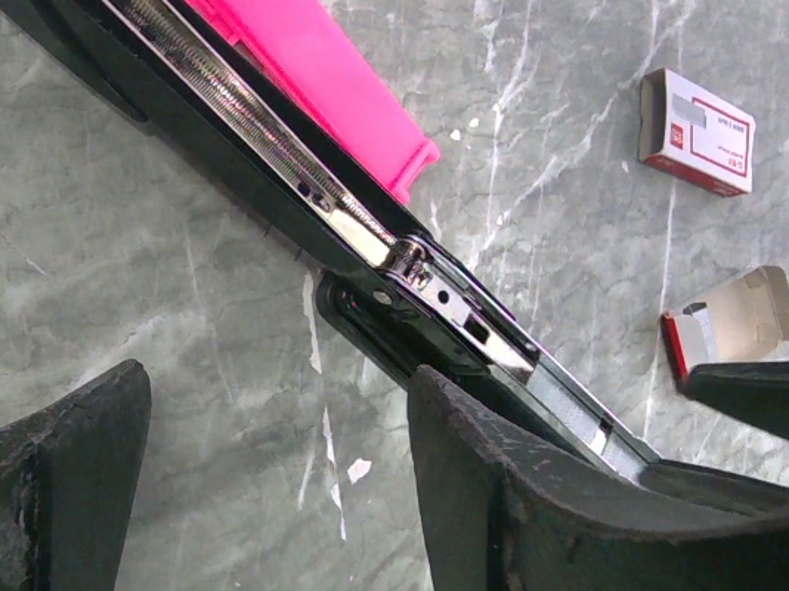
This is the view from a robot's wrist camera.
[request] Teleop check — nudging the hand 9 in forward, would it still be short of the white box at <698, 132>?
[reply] No.
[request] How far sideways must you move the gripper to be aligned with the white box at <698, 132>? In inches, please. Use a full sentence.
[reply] The TCP must translate sideways to align with the white box at <698, 132>, by 7.0 in right.
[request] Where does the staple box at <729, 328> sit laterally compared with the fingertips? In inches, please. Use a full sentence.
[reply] The lateral move that lines the hand up with the staple box at <729, 328> is 8.1 in right.
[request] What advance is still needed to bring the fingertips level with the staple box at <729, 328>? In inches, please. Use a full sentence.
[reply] Ignoring sideways offset, the staple box at <729, 328> is ahead of the fingertips along the tool axis by 3.9 in.
